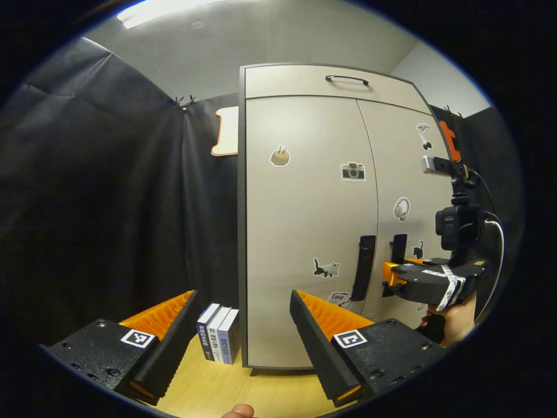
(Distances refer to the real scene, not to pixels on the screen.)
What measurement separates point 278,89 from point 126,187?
0.559 meters

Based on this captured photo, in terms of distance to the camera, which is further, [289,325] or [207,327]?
[207,327]

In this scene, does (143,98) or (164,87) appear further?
(164,87)

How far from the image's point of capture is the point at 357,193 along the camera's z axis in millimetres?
331

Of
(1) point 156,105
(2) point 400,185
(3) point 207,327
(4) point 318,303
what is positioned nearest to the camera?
(4) point 318,303

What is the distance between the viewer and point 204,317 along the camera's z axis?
0.454 metres

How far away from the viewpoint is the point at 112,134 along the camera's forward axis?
0.353 m

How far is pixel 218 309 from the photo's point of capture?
1.762ft

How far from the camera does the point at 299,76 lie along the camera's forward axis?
0.344m

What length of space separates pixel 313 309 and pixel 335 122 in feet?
1.218

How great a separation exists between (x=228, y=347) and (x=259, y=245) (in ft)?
1.545

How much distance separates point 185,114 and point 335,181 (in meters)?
0.975

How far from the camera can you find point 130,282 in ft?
1.366

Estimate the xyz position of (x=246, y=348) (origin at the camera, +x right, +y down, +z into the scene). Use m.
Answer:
(-0.059, 0.405, 0.344)

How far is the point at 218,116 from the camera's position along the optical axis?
2.736 feet

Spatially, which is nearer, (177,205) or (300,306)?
(300,306)

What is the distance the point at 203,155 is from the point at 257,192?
647 millimetres

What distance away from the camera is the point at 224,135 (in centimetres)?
81.6

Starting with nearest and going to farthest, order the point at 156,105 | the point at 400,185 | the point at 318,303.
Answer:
the point at 318,303, the point at 400,185, the point at 156,105

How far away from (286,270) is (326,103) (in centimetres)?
40.5

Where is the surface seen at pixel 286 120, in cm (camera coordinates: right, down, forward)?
(2.4, -20.5, 34.3)

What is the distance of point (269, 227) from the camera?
33.9 cm

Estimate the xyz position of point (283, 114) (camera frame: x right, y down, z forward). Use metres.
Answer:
(0.019, -0.225, 0.344)
